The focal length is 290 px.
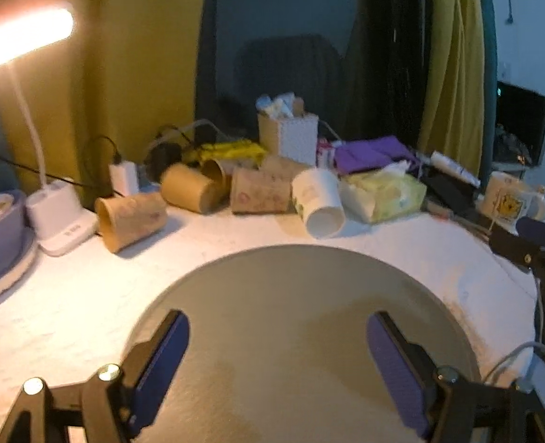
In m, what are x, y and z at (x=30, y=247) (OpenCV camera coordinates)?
(-0.336, 0.028, 0.293)

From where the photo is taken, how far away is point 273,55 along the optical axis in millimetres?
667

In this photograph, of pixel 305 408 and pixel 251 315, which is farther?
pixel 251 315

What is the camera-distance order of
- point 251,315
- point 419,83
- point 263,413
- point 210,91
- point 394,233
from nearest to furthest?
point 263,413
point 251,315
point 394,233
point 210,91
point 419,83

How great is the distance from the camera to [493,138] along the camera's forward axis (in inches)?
34.84

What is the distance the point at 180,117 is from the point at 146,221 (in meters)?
0.235

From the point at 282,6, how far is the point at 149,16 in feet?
1.438

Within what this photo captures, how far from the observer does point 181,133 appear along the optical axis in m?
0.479

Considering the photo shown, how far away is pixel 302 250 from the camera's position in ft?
1.153

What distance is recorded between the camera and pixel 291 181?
0.429 metres

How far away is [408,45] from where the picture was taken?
0.909m

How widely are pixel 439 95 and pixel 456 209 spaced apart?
2.416 ft

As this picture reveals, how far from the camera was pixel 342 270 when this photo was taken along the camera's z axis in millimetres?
317

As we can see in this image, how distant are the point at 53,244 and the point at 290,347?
35.9 centimetres

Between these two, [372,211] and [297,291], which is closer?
[297,291]

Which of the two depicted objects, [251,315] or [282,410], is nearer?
[282,410]

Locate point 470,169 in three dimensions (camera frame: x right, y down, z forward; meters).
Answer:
(0.805, -0.226, 0.963)

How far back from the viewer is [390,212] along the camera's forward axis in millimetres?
409

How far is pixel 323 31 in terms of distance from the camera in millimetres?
799

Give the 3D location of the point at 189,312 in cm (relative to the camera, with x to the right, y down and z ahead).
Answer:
(-7.9, 8.6, 25.7)

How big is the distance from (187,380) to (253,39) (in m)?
0.689

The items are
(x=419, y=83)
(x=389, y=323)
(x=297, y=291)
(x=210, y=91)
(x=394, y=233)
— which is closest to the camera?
(x=389, y=323)

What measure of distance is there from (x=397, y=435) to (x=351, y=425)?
0.036m
